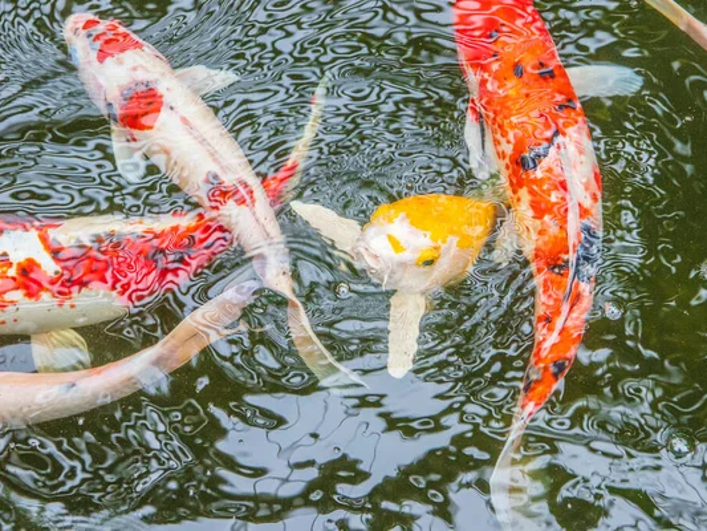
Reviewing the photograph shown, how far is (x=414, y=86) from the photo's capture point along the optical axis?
425 centimetres

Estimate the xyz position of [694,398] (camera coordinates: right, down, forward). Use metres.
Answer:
(1.34, 0.52, 3.38)

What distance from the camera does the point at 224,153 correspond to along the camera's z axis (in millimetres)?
3919

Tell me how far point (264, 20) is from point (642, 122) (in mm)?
1969

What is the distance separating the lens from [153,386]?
3397 millimetres

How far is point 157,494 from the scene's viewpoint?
321 centimetres

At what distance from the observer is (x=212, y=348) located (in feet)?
11.4

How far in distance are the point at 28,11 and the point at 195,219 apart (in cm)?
166

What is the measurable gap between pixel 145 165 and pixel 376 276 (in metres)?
1.26

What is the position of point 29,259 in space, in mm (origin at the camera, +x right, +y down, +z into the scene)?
(-1387, -26, 3664)

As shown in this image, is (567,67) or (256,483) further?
(567,67)

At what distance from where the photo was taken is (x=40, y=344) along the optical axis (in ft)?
11.7

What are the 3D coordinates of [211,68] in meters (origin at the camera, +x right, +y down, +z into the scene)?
(-0.72, -1.00, 4.33)

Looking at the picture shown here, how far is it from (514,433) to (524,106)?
159 cm

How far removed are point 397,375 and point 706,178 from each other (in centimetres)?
178

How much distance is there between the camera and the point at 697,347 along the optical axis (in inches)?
139

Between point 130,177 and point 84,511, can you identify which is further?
point 130,177

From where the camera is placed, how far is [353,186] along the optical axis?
390 centimetres

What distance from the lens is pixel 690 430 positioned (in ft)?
10.8

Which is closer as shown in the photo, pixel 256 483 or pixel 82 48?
pixel 256 483

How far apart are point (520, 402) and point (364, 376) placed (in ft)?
2.02
